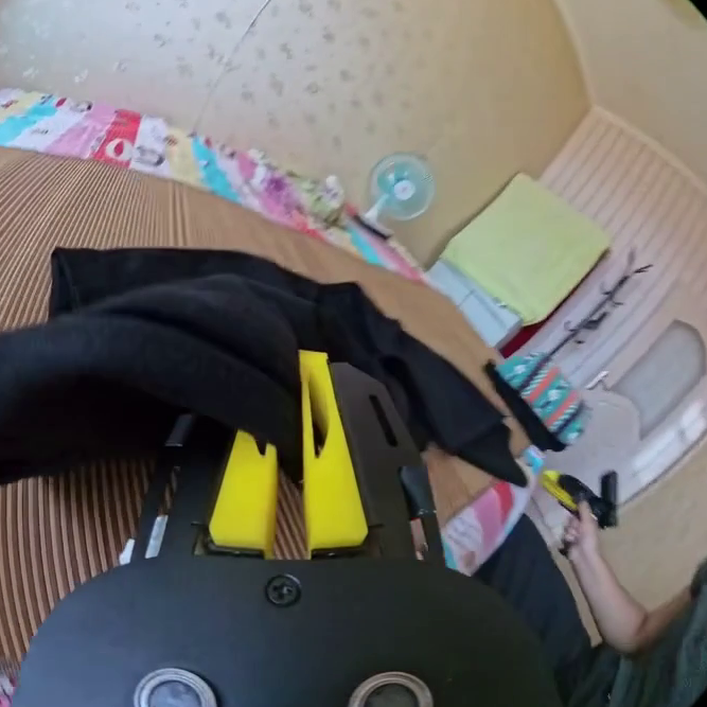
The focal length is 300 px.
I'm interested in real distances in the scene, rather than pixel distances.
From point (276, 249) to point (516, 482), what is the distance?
71.9 centimetres

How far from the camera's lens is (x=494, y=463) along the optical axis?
52.0 cm

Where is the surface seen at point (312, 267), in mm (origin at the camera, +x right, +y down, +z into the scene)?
(-91, -198, 671)

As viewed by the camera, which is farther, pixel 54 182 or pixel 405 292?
pixel 405 292

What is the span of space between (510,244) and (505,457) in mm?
1928

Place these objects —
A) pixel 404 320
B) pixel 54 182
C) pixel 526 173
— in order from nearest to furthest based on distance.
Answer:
pixel 54 182 < pixel 404 320 < pixel 526 173

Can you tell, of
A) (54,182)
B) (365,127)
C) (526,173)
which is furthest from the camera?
(526,173)

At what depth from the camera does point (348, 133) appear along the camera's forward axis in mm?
1290

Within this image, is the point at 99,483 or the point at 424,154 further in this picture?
the point at 424,154

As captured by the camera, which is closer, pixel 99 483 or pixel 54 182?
pixel 99 483

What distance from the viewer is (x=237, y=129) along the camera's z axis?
40.96 inches

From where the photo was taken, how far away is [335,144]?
1313 millimetres

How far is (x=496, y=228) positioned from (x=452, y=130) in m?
0.812

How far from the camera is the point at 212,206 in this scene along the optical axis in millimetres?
564

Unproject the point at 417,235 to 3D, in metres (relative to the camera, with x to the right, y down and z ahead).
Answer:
(0.478, -0.837, 2.066)

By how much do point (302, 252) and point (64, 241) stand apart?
52.8cm

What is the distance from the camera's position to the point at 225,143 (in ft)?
3.473

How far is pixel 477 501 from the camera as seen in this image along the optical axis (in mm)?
427

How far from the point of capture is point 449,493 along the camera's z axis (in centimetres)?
40.2

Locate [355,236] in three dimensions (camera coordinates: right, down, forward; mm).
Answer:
(20, -475, 1181)

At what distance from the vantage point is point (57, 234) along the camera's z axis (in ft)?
0.779

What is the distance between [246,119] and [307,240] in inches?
32.09

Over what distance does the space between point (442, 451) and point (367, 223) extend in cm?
127.3
